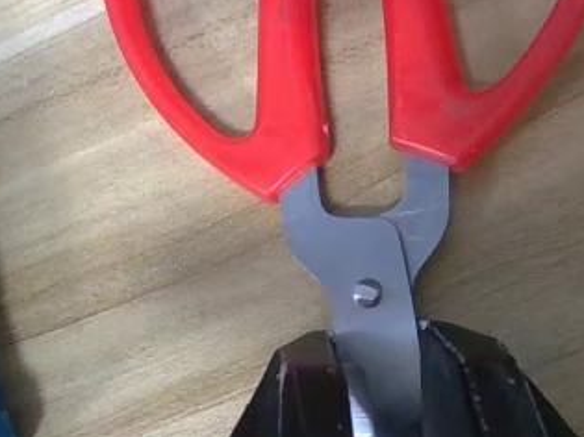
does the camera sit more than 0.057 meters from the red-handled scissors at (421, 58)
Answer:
Yes
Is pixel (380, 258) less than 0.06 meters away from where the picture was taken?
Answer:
No
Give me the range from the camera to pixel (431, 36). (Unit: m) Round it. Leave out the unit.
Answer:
0.11
